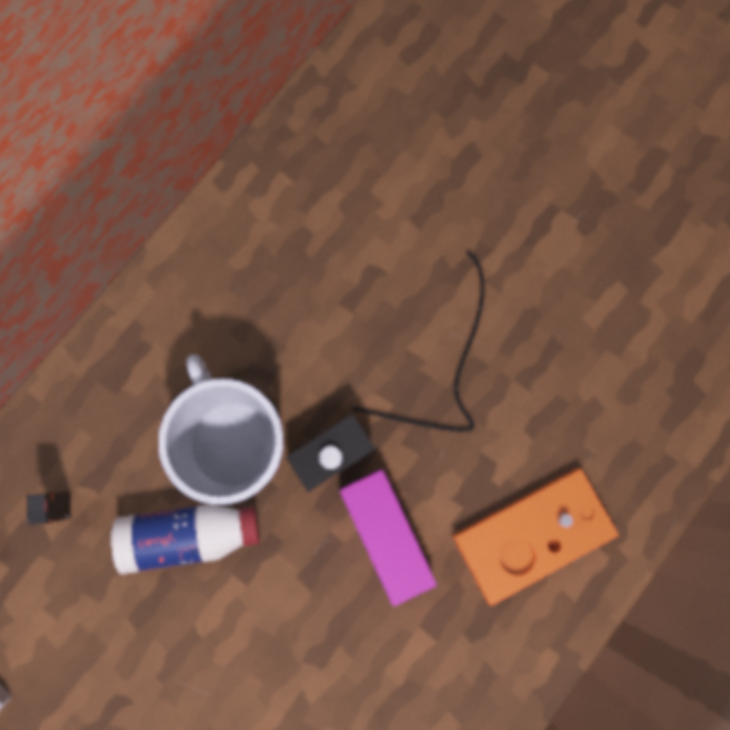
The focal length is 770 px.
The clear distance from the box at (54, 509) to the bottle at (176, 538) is 0.04 m.
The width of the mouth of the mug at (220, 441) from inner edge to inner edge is 0.08 m.
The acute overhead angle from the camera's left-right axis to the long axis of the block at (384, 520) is 64°.
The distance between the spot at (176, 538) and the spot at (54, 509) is 0.10 m.
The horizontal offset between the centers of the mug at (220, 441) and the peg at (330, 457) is 0.08 m.
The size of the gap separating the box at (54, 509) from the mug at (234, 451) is 0.10 m.
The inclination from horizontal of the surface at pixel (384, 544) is 0°.
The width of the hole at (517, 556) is 0.03 m.
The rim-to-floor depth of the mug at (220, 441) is 0.09 m.
